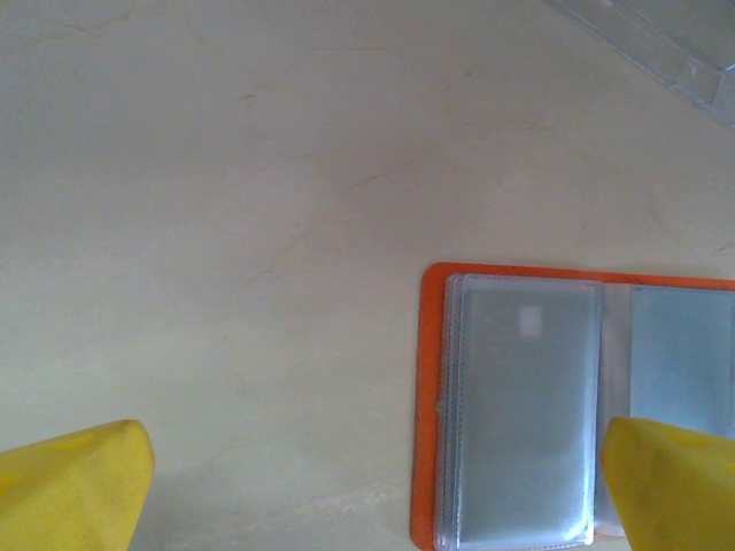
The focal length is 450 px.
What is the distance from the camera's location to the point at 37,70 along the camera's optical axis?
0.429 ft

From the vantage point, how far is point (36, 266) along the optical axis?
12.9cm

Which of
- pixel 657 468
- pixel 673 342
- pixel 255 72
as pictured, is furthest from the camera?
pixel 673 342

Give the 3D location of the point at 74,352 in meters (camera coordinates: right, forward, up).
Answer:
(-0.086, 0.131, -0.023)

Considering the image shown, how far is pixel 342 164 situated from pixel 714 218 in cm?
17.1

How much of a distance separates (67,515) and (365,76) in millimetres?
146

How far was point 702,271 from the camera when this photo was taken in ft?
0.646

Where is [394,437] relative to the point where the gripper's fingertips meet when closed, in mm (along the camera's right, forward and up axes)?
(8, 63, -22)

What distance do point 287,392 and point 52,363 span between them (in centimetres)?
6.9

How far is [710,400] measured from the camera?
18.6 centimetres

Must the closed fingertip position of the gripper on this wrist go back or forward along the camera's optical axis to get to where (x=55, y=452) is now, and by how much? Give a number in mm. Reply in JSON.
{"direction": "back", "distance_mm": 17}

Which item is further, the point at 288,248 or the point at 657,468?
the point at 288,248

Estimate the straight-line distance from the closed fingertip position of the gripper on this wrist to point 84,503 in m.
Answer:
0.053

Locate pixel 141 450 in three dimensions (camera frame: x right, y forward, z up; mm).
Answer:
(-46, 91, -36)

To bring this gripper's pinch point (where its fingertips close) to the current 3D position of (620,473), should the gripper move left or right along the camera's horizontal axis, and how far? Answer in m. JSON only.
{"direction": "right", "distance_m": 0.048}

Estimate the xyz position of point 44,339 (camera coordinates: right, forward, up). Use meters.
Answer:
(-0.093, 0.129, -0.019)

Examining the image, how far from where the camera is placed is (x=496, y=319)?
0.526ft

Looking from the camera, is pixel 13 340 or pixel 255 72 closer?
pixel 13 340

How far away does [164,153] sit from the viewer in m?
0.139

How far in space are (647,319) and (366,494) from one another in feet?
0.429

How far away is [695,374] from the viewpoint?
18.5cm

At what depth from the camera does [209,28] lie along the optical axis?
144 mm

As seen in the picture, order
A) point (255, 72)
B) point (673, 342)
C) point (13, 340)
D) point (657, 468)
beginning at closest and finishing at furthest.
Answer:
point (657, 468) < point (13, 340) < point (255, 72) < point (673, 342)

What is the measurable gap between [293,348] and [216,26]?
4.22 inches

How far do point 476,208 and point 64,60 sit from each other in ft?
0.460

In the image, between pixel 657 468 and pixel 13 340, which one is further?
pixel 13 340

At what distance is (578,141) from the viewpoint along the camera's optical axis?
7.14 inches
